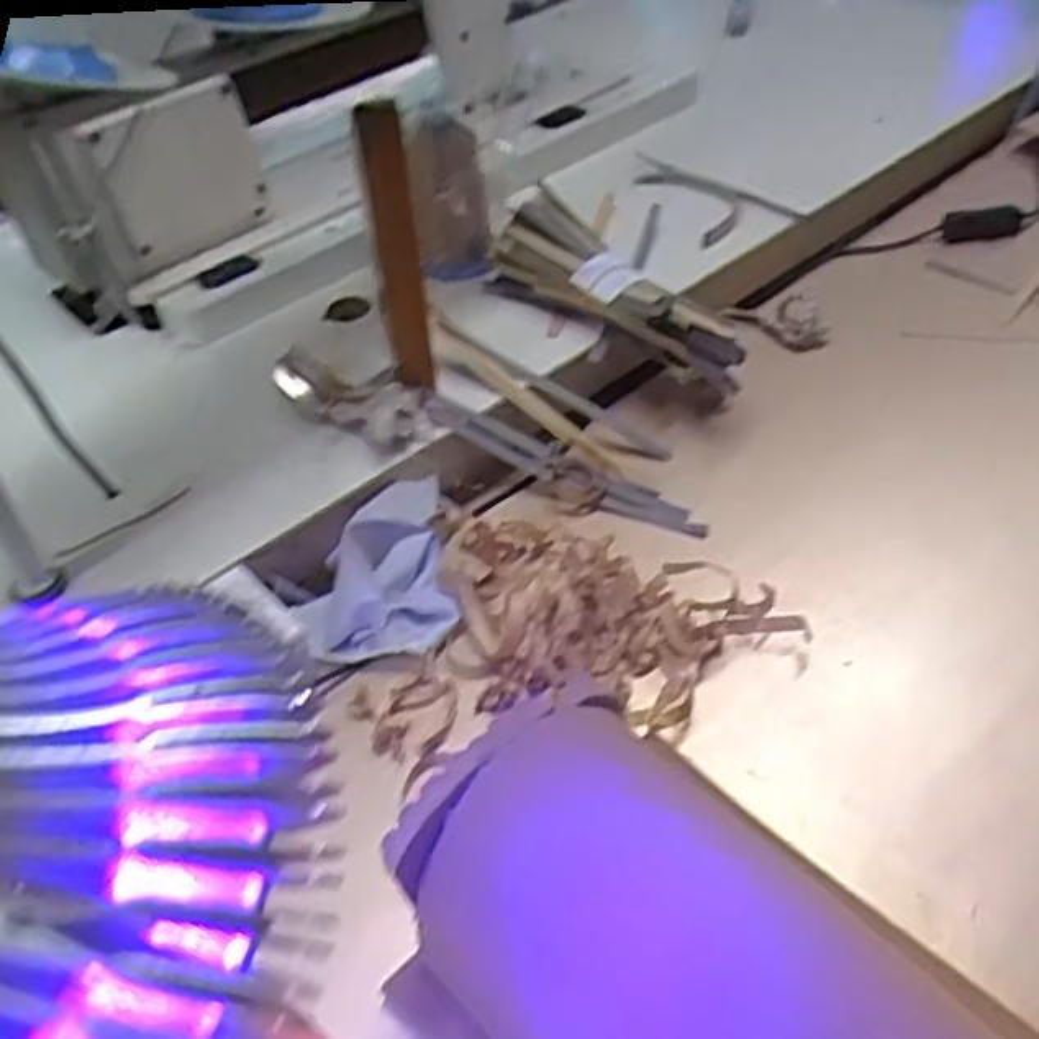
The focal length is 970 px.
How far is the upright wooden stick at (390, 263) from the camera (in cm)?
56.1
